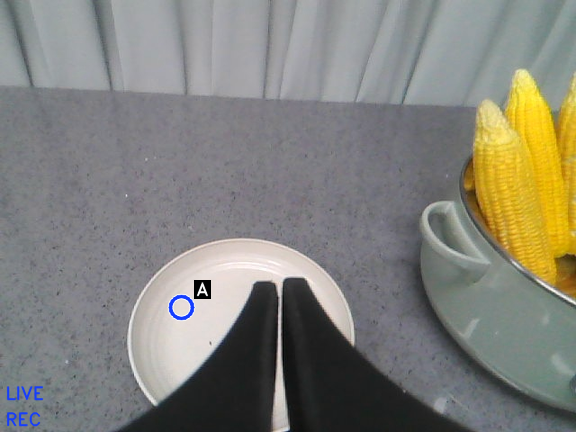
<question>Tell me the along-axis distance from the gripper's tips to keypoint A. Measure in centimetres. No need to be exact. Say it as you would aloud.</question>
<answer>twenty-five centimetres</answer>
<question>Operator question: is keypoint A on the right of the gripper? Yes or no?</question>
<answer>no</answer>
